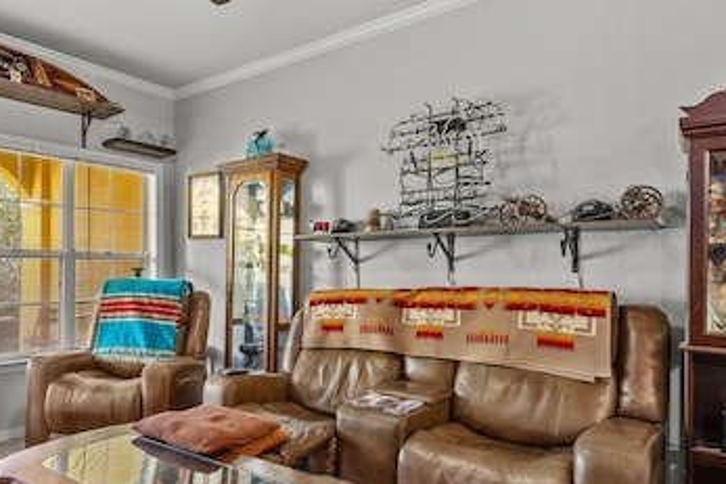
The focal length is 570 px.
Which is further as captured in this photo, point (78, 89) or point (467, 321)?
point (78, 89)

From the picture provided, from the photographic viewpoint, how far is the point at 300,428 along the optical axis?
97.4 inches

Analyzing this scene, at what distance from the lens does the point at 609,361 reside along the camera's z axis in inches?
102

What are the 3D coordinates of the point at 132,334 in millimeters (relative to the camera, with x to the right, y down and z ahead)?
(-1523, 609, 3493)

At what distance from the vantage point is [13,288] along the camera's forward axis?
11.8 feet

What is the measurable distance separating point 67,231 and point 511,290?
3095 mm

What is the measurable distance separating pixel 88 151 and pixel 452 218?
9.08 ft

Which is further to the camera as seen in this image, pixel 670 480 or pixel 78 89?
pixel 78 89

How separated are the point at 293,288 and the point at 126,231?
162 centimetres

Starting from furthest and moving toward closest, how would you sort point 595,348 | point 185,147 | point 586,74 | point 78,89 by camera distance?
point 185,147, point 78,89, point 586,74, point 595,348

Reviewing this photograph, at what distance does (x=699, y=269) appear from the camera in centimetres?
250

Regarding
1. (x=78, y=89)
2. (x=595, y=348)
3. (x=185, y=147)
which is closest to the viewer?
(x=595, y=348)

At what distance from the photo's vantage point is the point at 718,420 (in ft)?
8.82

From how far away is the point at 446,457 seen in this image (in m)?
2.25

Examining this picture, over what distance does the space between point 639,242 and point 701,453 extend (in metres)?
0.99

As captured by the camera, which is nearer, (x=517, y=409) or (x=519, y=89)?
(x=517, y=409)

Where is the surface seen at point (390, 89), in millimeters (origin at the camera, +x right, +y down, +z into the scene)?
(130, -949, 3753)

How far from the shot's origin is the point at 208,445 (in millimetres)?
1926

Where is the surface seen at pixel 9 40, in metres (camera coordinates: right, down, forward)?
(-2.41, -1.38, 3.55)

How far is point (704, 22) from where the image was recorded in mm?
2945

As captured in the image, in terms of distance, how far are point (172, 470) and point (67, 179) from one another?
9.70ft

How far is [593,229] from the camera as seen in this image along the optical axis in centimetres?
306

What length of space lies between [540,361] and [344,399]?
0.95 meters
